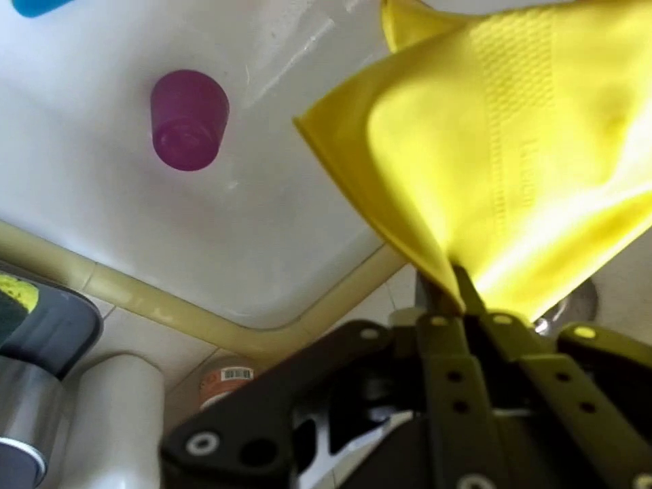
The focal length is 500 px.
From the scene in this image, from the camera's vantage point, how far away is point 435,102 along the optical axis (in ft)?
0.487

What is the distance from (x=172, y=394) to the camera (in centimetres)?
52.6

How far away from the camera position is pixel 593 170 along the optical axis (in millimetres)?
158

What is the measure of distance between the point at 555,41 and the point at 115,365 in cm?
45.4

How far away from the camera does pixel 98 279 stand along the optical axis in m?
0.435

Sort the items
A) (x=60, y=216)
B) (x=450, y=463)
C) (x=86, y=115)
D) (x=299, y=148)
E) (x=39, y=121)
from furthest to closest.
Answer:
(x=299, y=148) → (x=86, y=115) → (x=39, y=121) → (x=60, y=216) → (x=450, y=463)

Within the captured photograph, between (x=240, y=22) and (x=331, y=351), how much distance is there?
44.4 cm

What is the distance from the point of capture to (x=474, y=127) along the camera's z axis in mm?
152

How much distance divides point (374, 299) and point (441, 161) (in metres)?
0.336

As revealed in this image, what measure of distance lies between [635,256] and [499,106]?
0.226 meters

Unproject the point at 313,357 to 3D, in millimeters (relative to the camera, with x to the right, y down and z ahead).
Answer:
(-3, 25, 110)

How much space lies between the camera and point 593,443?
75mm

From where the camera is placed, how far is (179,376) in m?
0.520

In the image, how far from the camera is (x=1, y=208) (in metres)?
0.399

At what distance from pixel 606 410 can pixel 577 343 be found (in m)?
0.032

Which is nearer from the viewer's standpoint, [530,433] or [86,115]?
[530,433]

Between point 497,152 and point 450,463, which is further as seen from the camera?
point 497,152

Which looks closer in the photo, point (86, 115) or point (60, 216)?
point (60, 216)

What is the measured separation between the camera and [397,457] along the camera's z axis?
0.084m

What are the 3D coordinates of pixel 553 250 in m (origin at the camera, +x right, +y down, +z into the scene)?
(0.077, 0.002, 0.166)

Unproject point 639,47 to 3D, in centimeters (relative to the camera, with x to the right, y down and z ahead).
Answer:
(9.6, -6.0, 14.8)

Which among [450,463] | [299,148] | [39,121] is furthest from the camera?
[299,148]

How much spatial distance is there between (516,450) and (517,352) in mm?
29
